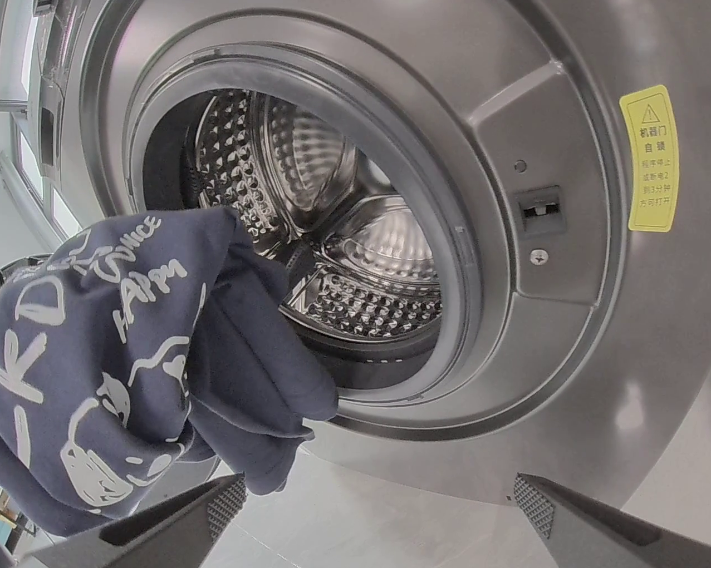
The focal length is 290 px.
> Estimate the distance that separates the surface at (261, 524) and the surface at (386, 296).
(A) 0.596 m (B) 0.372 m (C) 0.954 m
A
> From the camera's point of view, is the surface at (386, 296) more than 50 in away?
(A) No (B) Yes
A
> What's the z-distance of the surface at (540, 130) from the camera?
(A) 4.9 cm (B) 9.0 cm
B
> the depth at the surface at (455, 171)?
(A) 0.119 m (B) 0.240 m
A
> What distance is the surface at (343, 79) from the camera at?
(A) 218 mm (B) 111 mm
B
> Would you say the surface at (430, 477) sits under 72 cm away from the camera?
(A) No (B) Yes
B
